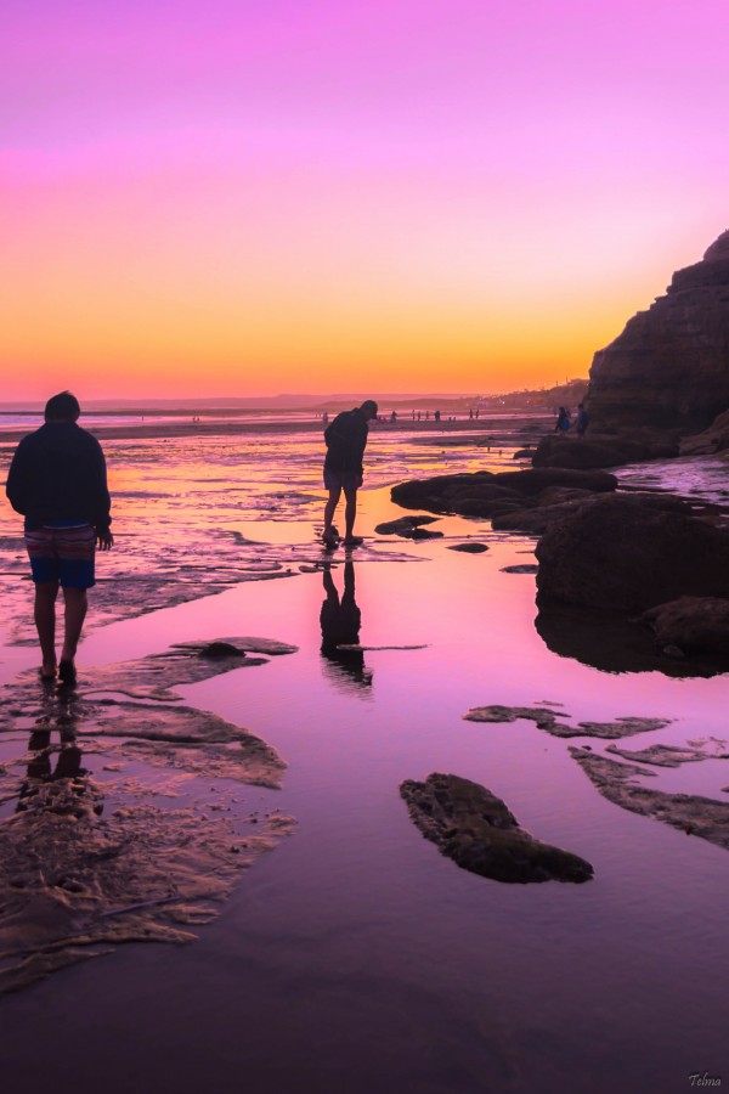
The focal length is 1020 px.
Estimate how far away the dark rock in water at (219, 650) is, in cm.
717.6
